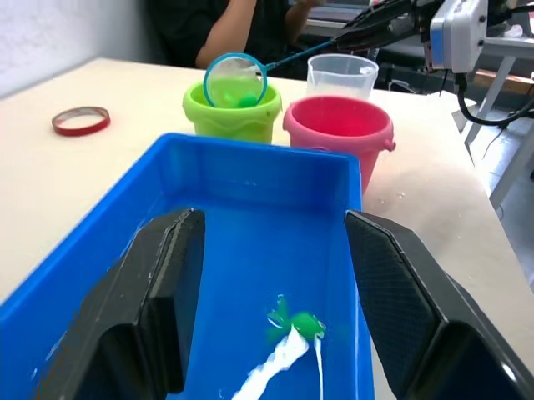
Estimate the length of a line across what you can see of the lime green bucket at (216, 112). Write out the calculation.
True size ≈ 9.5 cm
Edge pixels: (184, 111), (277, 114)
Size in pixels = √((277 − 184)² + (114 − 111)²) = 93 px
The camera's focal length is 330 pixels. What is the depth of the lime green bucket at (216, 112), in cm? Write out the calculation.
Distance from the camera = focal length × true size / size in pixels = 330 × 9.5 / 93 = 33.7 cm
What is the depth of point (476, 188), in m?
0.376
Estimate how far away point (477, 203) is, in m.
0.354
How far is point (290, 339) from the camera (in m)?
0.196
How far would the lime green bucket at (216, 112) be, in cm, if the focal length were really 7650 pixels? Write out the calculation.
Distance from the camera = focal length × true size / size in pixels = 7650 × 9.5 / 93 = 781.5 cm
